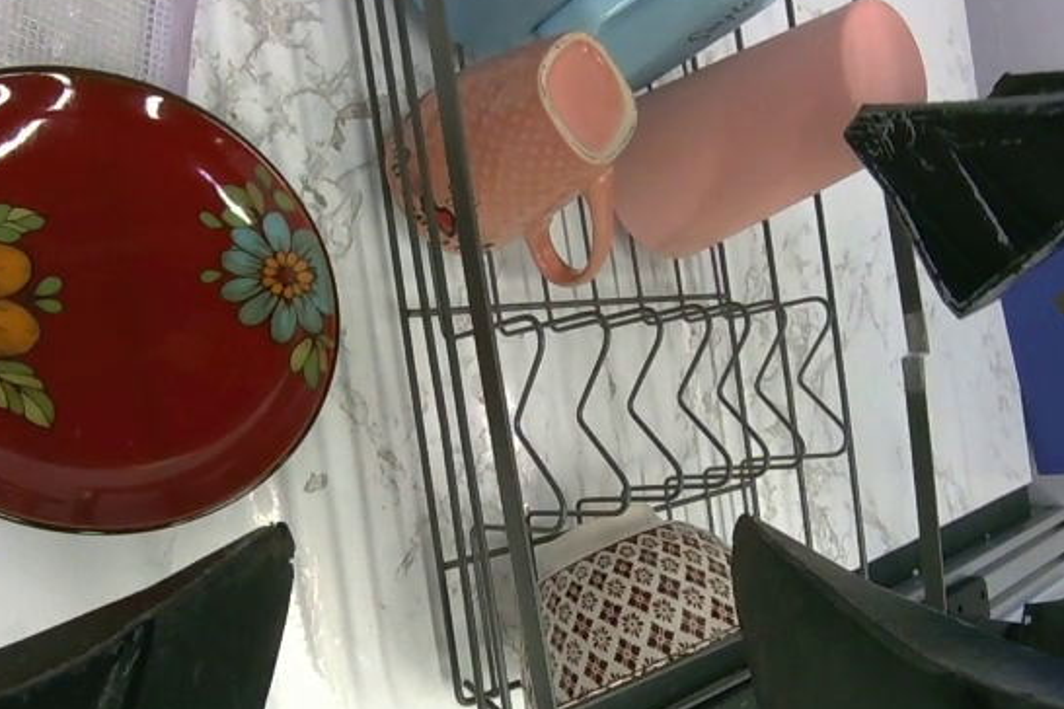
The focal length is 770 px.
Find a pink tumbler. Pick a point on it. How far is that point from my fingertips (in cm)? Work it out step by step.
Where the fingertips would meet: pixel (509, 536), depth ≈ 14.9 cm
Pink tumbler: pixel (737, 141), depth ≈ 32.9 cm
Forward = object depth - fingertip depth = 32.9 - 14.9 = 18.0 cm
Right of the fingertips ≈ 9.7 cm
Down from the fingertips ≈ -14.8 cm
Total distance = √(forward² + right² + down²) = √(18.0² + 9.7² + (-14.8)²) = 25.2 cm
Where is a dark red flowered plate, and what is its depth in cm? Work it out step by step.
Pixel: (110, 302)
Edge pixels: (111, 76), (111, 530)
Apparent size = 530 - 76 = 454 px
True size ≈ 15.6 cm
Depth = focal length · true size / apparent size = 770 · 15.6 / 454 = 26.5 cm
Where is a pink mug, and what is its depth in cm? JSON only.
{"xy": [548, 108], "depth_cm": 25.2}
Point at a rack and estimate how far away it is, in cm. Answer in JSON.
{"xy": [677, 388], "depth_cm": 44.2}
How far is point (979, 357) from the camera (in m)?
0.663
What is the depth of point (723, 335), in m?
0.469
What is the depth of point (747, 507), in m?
0.473
